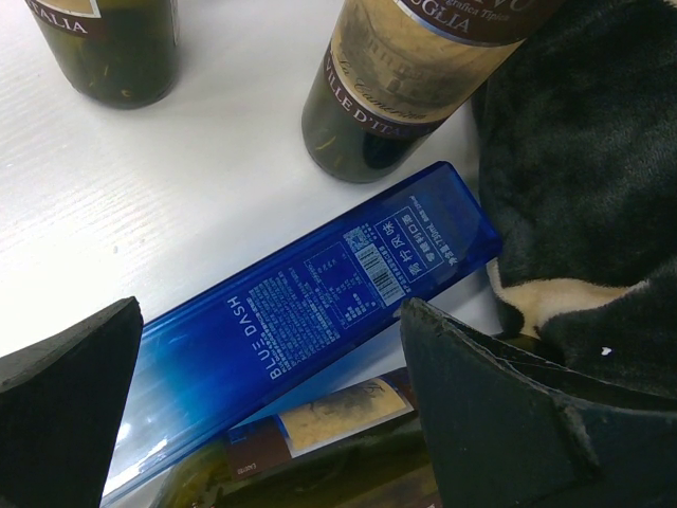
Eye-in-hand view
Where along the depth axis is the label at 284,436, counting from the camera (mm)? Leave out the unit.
202
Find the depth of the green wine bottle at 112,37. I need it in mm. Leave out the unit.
221
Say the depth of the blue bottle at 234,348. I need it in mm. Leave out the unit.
208
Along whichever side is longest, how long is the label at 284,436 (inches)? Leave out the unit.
3.3
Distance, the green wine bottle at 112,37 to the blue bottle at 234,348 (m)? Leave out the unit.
0.160
